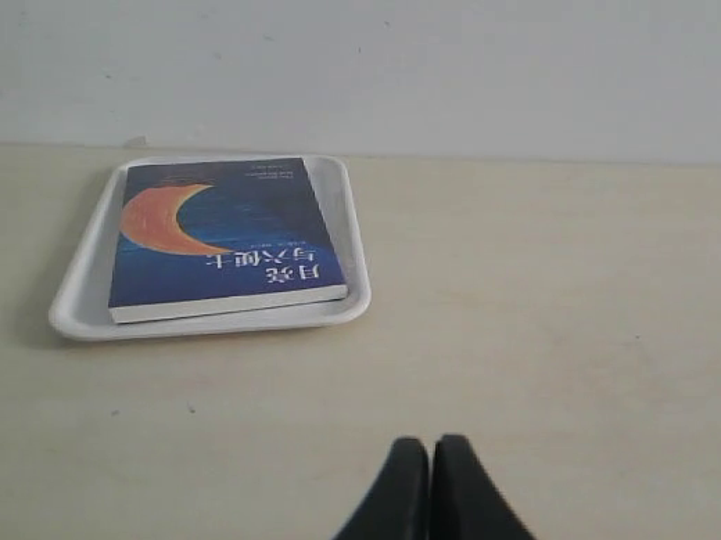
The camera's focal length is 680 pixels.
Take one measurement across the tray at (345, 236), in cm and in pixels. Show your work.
True size: about 19.8 cm
Edge pixels: (77, 252), (359, 234)
Apparent size = sqrt((359 - 77)^2 + (252 - 234)^2) = 283 px
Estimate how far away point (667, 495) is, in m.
0.350
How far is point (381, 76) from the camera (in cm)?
63.2
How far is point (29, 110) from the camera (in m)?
0.638
